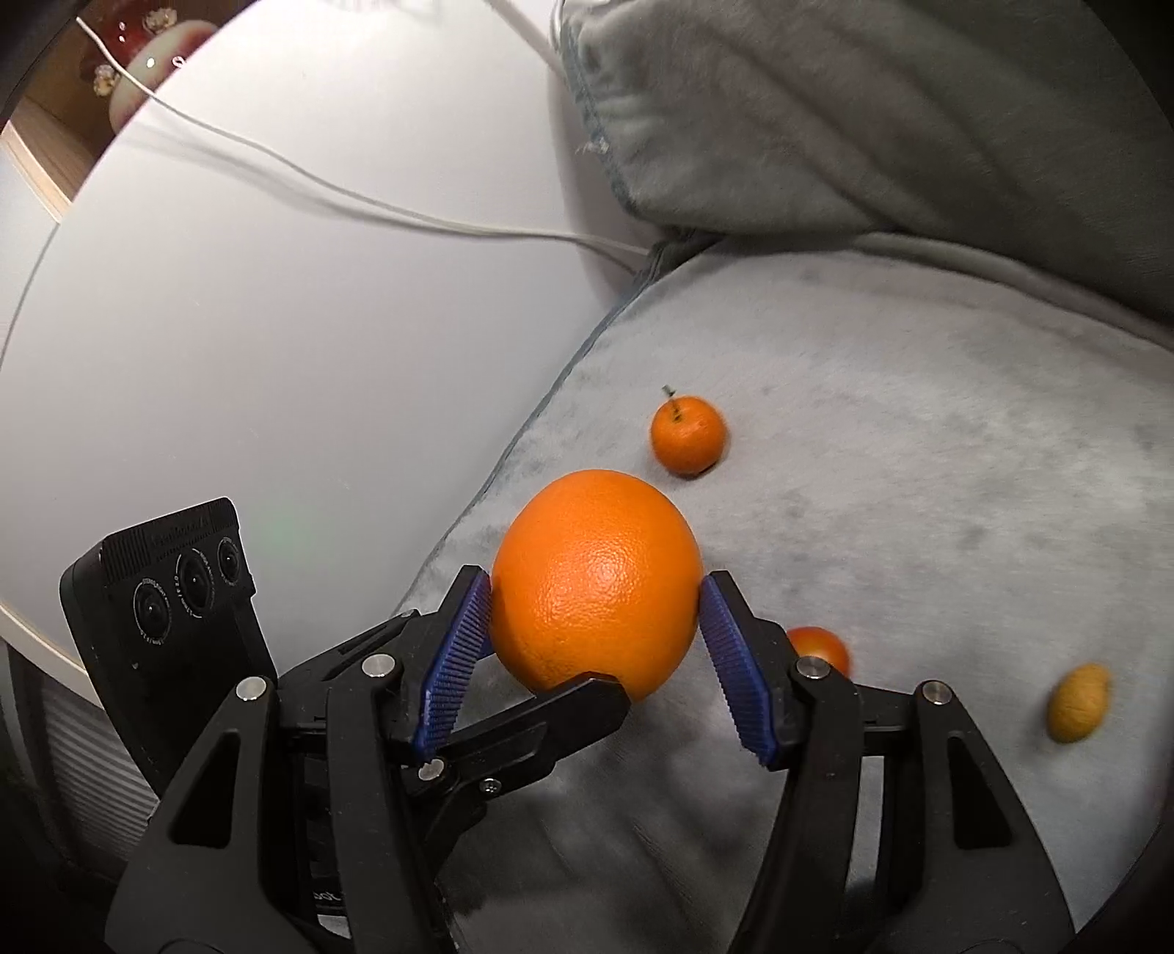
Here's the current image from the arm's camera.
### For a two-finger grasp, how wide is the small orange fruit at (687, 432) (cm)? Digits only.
3.6

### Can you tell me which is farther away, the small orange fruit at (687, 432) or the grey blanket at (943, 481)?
small orange fruit

